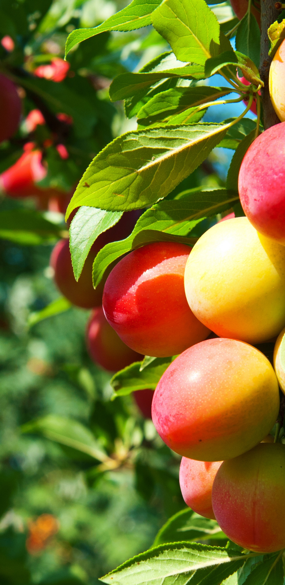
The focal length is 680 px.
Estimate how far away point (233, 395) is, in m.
0.222
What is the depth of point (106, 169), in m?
0.237
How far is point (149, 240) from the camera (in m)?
0.262
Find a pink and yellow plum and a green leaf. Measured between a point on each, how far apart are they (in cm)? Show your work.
Pink and yellow plum: at (215, 401), depth ≈ 22.2 cm
Green leaf: at (145, 166), depth ≈ 24.3 cm
Offset across the image ≈ 8.4 cm
Depth offset = 24.3 - 22.2 = 2.1 cm
Distance = √(offset across the image² + depth offset²) = √(8.4² + 2.1²) = 8.7 cm
